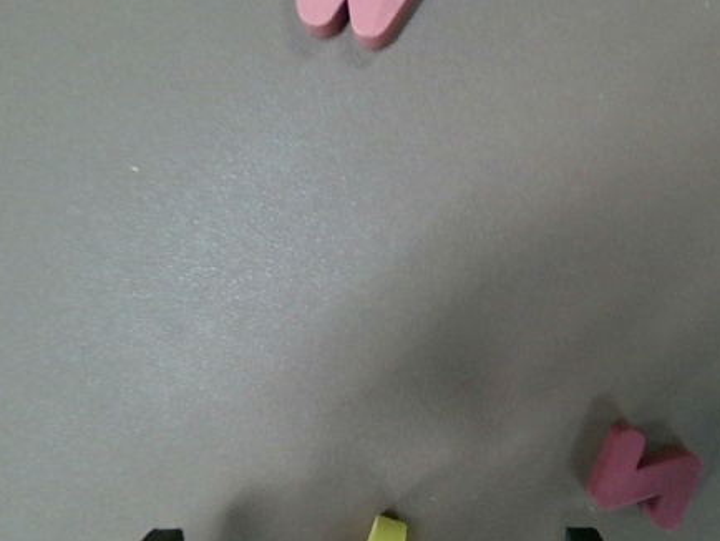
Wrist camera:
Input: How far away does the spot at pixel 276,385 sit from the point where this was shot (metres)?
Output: 0.175
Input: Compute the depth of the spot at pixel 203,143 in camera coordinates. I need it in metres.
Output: 0.179
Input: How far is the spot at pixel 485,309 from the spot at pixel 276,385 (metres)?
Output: 0.060
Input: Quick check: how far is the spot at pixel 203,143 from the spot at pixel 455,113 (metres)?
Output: 0.068
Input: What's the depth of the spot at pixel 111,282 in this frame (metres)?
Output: 0.180
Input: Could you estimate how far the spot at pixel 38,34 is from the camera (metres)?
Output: 0.184
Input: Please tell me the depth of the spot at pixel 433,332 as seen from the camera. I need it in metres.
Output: 0.172
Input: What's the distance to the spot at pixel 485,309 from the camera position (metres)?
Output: 0.171
